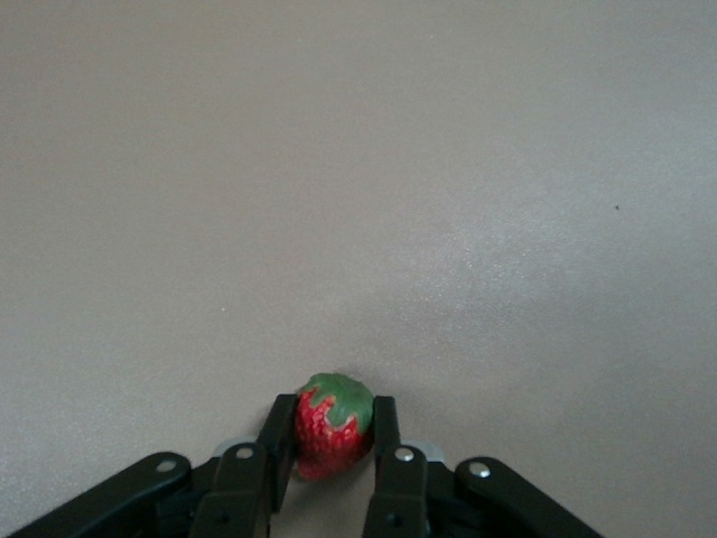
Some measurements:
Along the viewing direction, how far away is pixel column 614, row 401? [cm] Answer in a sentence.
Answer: The distance from the camera to pixel column 614, row 401 is 17.8cm.
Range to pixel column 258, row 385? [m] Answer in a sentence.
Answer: The depth of pixel column 258, row 385 is 0.164m.
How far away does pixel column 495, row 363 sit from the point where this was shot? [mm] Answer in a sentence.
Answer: The camera sees pixel column 495, row 363 at a depth of 177mm.
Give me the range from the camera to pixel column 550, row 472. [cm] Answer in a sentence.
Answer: From where the picture was taken, pixel column 550, row 472 is about 16.7cm away.
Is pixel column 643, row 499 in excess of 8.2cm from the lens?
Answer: Yep.
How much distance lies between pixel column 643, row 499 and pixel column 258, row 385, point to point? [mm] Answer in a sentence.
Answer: Taking depth into account, pixel column 643, row 499 and pixel column 258, row 385 are 157mm apart.
